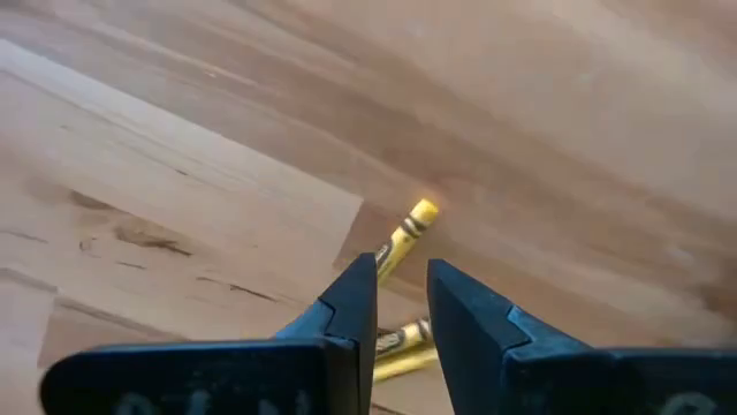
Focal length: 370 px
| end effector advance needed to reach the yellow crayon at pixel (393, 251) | 4.1 cm |
